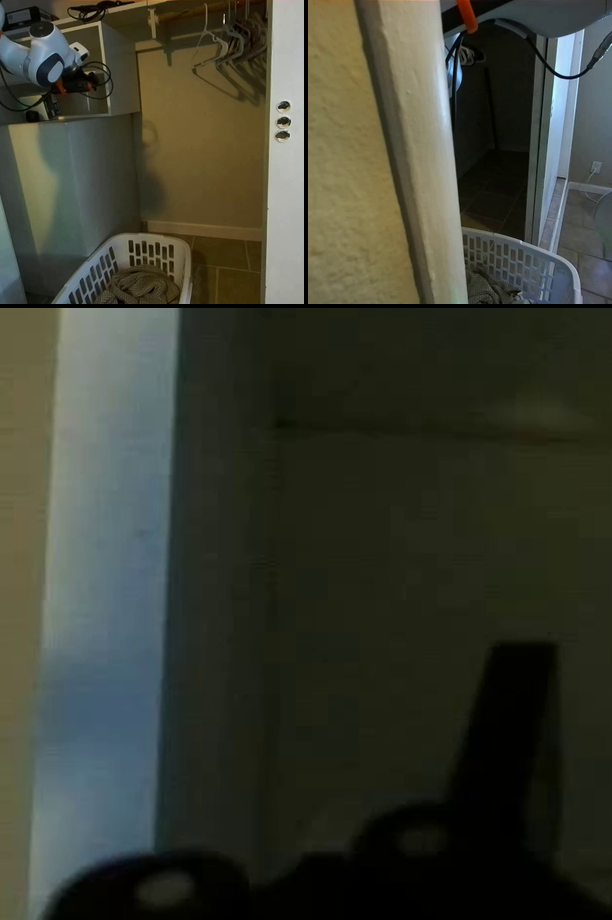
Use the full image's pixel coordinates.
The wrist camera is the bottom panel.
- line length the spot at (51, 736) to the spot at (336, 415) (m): 0.357
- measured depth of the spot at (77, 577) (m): 0.185
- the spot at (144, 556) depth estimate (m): 0.185
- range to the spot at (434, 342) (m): 0.422
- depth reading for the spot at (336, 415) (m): 0.528
